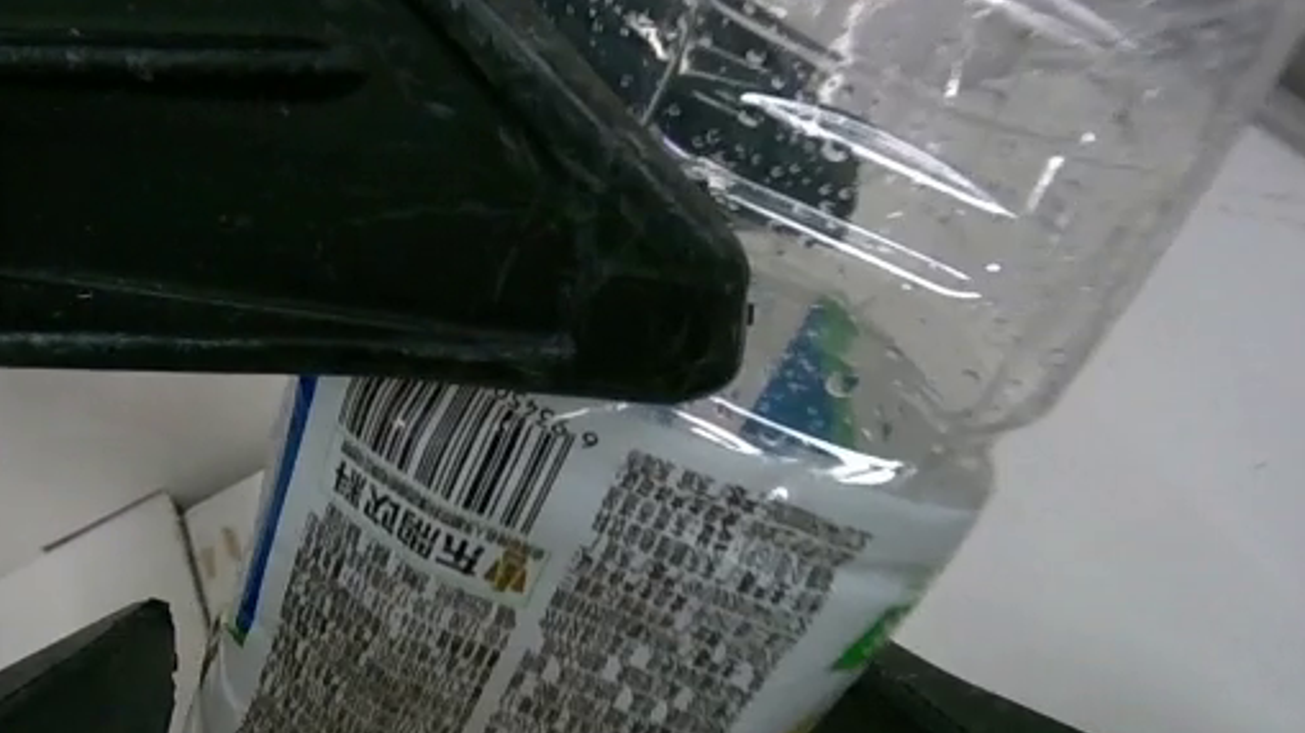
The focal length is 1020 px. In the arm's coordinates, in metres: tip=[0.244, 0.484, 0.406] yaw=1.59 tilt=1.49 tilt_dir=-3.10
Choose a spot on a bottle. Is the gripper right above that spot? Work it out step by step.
Bottle: pixel (537, 631)
Where the gripper would land: (469, 617)
Gap right in the image ≈ 0.020 m
Gap up in the image ≈ -0.025 m
Image right, in the arm's axes = (cos(yaw), sin(yaw)) = (cos(1.59), sin(1.59)) = (-0.019, 1.000)
Image up, in the arm's axes = (-sin(yaw), cos(yaw)) = (-1.000, -0.019)
Move = gap right × image right + gap up × image up = 0.020 × (-0.019, 1.000) + (-0.025) × (-1.000, -0.019) = (0.025, 0.020) m
Target = tip + move = (0.244, 0.484) + (0.025, 0.020) = (0.269, 0.504) m
Distance to move = √(0.025² + 0.020²) = 0.032 m
Lined up (within 0.02 m)? 0.032 ≥ 0.02, so no
